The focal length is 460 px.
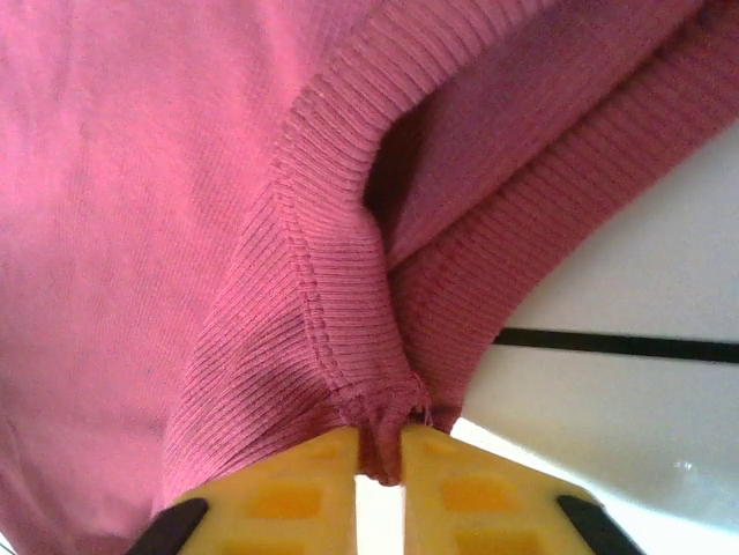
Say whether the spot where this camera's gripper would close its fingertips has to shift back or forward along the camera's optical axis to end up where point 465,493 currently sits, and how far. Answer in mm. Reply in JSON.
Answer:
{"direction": "back", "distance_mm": 22}

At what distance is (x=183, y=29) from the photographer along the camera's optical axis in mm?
107

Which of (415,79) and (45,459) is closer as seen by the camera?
(415,79)

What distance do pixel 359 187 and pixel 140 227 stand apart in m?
0.092

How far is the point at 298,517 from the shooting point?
60 mm

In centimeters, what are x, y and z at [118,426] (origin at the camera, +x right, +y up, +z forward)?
(-10.0, -5.7, 18.1)

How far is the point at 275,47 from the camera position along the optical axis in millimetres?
94

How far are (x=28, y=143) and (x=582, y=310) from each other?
7.27 inches

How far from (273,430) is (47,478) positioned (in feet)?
0.656

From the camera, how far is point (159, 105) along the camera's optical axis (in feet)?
0.393

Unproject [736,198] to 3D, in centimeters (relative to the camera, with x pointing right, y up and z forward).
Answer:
(5.3, 1.2, 6.6)

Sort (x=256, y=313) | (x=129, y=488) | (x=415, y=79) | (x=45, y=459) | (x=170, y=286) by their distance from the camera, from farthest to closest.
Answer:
(x=45, y=459) > (x=129, y=488) > (x=170, y=286) > (x=256, y=313) > (x=415, y=79)

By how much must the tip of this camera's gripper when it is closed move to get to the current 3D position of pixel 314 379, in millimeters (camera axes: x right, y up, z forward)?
(-13, 14, 2)

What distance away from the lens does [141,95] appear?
0.122 m

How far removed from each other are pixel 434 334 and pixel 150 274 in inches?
3.97

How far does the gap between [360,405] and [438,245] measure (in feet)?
0.113

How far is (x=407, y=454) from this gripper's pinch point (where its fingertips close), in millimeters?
18

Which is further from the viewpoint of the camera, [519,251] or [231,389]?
[231,389]

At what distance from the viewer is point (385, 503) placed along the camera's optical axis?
12.0cm

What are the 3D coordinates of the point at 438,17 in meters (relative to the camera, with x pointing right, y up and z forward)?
(0.010, 0.040, 0.068)

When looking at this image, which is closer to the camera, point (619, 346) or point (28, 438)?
point (619, 346)

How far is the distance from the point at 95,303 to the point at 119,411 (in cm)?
4.4

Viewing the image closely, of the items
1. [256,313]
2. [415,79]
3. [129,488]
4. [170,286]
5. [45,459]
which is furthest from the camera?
[45,459]

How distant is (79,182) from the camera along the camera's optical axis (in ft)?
0.499

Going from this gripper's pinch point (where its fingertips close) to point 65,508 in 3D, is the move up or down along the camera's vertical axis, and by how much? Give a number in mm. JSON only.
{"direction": "down", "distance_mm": 80}

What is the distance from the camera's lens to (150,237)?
5.52 inches

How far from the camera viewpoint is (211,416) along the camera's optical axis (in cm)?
10.7
